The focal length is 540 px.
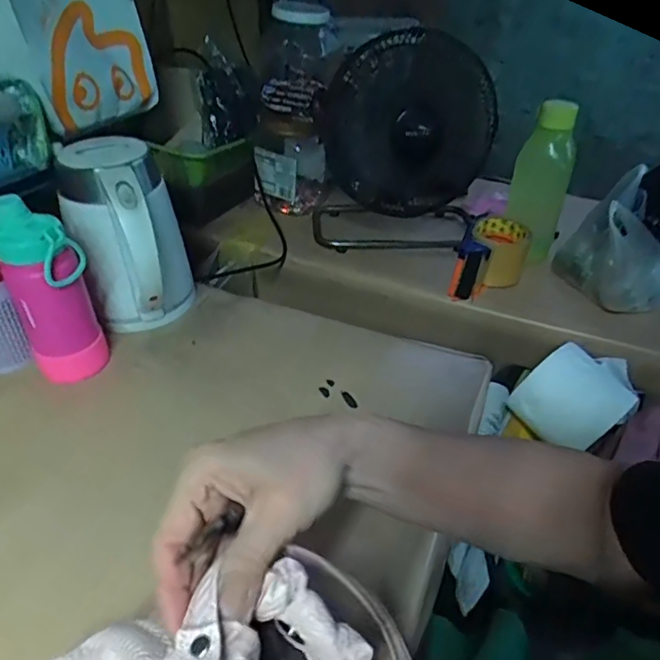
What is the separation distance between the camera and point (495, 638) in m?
0.452

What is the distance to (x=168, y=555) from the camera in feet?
0.815

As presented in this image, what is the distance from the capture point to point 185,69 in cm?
98.0

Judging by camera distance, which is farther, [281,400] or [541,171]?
[541,171]

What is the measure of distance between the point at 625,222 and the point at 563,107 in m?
0.187

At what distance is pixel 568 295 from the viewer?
0.826m

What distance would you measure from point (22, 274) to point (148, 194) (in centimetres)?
17.4

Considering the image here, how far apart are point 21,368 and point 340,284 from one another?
468mm

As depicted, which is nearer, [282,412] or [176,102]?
[282,412]

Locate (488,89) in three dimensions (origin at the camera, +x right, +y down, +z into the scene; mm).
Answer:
(236, -358, 803)

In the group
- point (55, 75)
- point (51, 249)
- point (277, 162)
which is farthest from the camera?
point (277, 162)

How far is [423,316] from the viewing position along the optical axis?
0.860 metres

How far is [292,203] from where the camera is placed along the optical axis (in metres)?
1.007

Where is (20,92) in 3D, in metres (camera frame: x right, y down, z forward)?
(-0.377, -0.289, 0.657)

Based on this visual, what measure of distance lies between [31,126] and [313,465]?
24.12 inches

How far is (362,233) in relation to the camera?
1020mm

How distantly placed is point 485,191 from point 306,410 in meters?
0.707

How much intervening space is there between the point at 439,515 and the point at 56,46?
715 millimetres

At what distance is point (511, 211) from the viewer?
104.6 cm

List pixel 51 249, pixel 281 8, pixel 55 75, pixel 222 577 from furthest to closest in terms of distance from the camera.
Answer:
pixel 281 8 > pixel 55 75 > pixel 51 249 > pixel 222 577

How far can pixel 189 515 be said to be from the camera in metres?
0.256

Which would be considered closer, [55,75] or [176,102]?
[55,75]

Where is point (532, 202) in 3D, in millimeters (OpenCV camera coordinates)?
(374, -236, 999)
